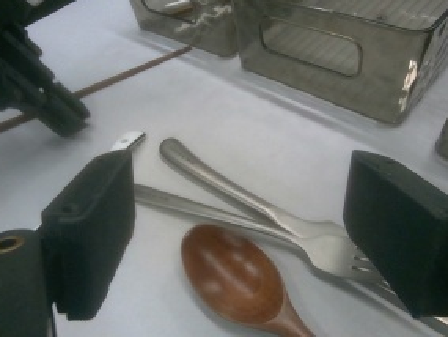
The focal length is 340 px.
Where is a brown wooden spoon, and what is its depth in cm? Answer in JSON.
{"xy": [238, 279], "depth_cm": 17.4}
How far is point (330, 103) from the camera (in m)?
0.272
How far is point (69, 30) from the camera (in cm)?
45.0
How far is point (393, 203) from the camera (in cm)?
8.0
